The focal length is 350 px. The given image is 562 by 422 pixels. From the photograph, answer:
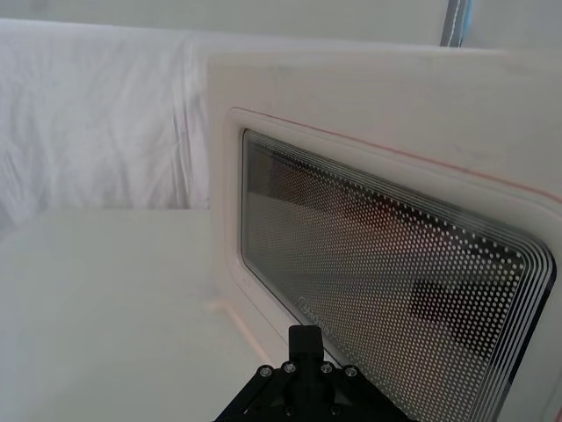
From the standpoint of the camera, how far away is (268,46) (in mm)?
612

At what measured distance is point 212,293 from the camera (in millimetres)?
399

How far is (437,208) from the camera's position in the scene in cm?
15.8

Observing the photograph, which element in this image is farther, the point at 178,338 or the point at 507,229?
the point at 178,338

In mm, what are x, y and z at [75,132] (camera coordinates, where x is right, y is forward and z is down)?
(-371, 618, -142)

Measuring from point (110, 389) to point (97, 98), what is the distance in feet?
1.66

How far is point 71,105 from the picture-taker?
60.2cm

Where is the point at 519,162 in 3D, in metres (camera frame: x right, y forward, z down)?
(0.078, 0.114, -0.016)

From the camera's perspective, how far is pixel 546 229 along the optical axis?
0.369ft

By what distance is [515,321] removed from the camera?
0.13 m

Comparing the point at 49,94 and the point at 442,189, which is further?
the point at 49,94

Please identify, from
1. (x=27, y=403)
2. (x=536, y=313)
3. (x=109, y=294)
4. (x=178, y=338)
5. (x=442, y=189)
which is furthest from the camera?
(x=109, y=294)

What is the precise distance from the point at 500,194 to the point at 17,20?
727mm

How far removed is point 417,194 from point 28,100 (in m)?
0.68

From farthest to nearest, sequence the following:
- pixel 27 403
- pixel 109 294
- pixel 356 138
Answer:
pixel 109 294, pixel 27 403, pixel 356 138

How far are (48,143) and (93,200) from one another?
0.12 meters

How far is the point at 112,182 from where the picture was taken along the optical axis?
65.7cm

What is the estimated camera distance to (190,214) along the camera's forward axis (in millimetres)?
592

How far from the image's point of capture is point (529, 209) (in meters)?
0.12

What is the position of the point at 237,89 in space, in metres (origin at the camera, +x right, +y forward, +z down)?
(-0.035, 0.264, -0.093)

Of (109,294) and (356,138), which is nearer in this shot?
(356,138)

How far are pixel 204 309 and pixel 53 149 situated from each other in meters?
0.47

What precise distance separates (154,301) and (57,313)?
0.10 meters
